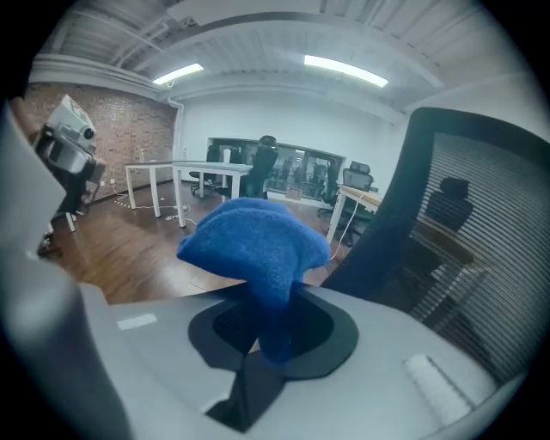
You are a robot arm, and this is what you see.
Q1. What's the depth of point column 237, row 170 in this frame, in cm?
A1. Maybe 112.1 cm.

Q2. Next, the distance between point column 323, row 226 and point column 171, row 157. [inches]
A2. The distance is about 174.1 in.

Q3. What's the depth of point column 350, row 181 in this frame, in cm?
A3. Close to 185.4 cm.

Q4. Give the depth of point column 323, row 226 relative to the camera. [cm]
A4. About 211.1 cm.

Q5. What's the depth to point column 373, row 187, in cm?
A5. Maybe 200.8 cm.

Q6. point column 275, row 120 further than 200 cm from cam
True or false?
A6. true

